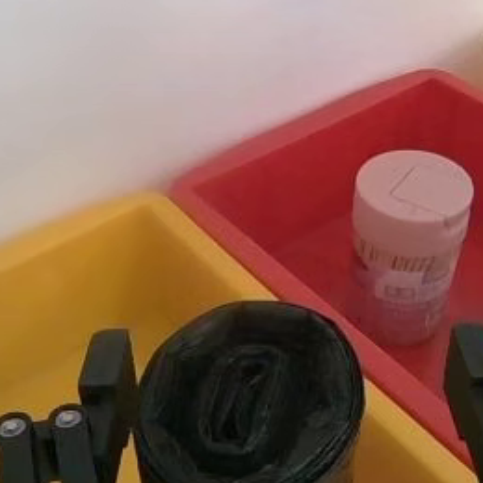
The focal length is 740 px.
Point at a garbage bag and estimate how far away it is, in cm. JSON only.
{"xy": [244, 409], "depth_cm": 13.4}
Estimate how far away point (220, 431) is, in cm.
13.1
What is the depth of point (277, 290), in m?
0.278
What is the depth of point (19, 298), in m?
0.306
